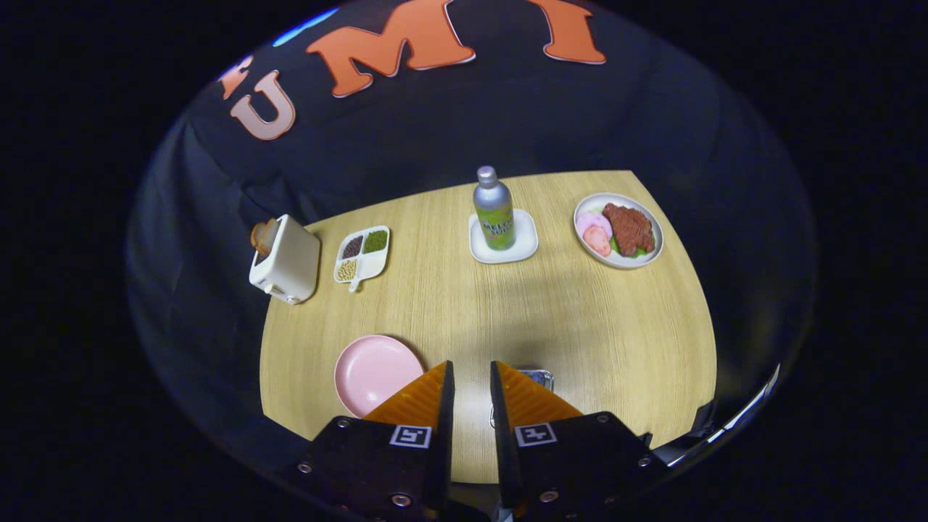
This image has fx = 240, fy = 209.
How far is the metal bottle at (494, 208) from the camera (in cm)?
36.6
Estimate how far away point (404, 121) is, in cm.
47.3
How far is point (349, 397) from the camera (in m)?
0.351
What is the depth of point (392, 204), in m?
0.632
